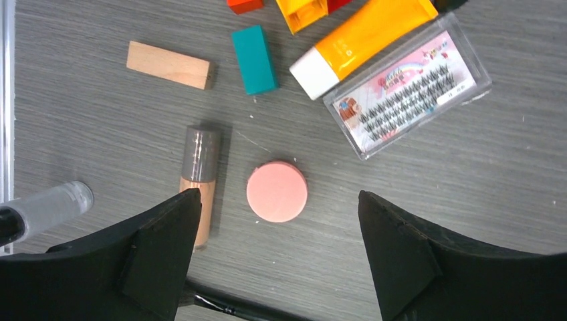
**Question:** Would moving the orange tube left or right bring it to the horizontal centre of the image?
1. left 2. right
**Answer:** 1. left

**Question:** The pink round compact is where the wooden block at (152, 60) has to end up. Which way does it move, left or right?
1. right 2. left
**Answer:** 1. right

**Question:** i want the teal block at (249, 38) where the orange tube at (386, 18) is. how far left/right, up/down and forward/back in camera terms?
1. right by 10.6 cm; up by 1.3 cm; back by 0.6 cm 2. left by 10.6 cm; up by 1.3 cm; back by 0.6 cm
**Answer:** 1. right by 10.6 cm; up by 1.3 cm; back by 0.6 cm

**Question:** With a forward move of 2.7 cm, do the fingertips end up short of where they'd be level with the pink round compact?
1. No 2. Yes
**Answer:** 2. Yes

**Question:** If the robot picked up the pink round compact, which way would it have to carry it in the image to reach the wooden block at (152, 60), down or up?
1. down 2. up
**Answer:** 2. up

